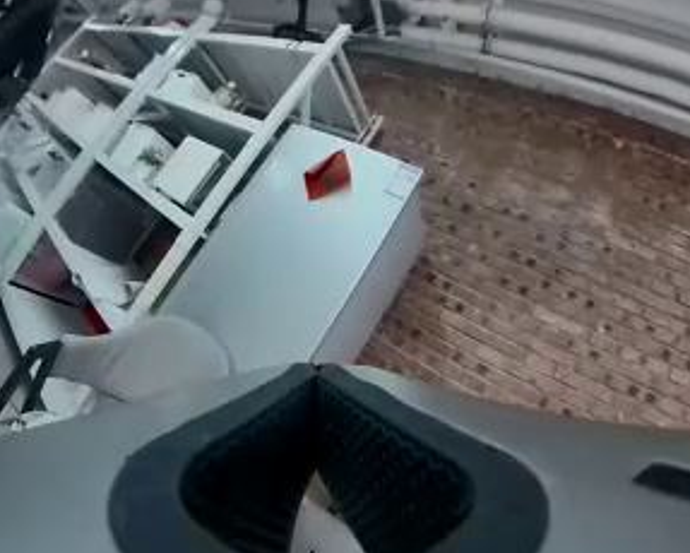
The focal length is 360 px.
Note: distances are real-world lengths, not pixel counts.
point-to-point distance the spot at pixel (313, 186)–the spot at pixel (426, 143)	928 mm
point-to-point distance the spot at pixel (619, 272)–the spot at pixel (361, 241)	1140 mm
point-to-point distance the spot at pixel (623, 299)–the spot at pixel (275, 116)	1549 mm
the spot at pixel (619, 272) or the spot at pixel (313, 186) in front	the spot at pixel (313, 186)
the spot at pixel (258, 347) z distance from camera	1019 mm
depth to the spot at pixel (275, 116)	1195 mm
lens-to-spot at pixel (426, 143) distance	1771 mm
